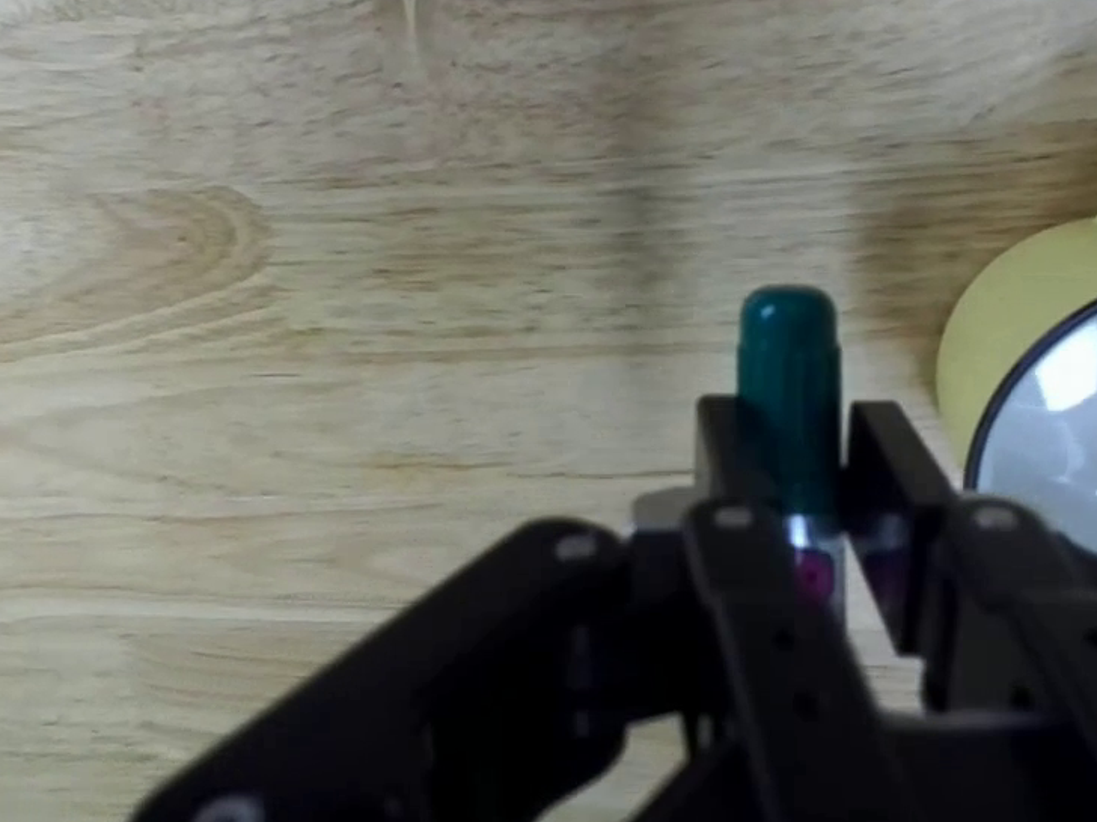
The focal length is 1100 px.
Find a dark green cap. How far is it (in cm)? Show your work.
Position in the image: (790, 384)
Opposite edges: (788, 285), (788, 514)
Size in the image = 514 - 285 = 229 px
Actual size ~ 3.6 cm
Depth = focal length * actual size / size in the image = 1100 * 3.6 / 229 = 17.3 cm
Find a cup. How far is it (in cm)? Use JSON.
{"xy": [1031, 301], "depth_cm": 25.1}
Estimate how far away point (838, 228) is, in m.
0.309
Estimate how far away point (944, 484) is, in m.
0.140
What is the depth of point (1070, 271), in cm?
25.1
